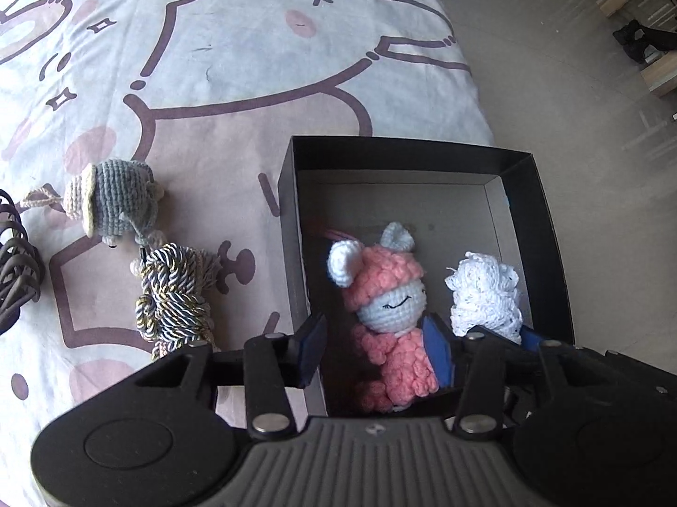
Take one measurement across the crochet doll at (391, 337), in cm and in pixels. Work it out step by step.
Actual span: about 10.3 cm
Edges: (370, 246), (407, 405)
Span in pixels = sqrt((407 - 370)^2 + (405 - 246)^2) = 163 px
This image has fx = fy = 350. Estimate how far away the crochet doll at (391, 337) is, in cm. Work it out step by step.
Distance = focal length * actual span / span in pixels = 350 * 10.3 / 163 = 22.1 cm
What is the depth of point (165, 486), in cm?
3.8
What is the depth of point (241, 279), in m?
0.227
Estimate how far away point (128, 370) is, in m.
0.180
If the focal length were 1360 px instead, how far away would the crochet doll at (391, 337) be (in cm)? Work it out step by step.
Distance = focal length * actual span / span in pixels = 1360 * 10.3 / 163 = 85.9 cm
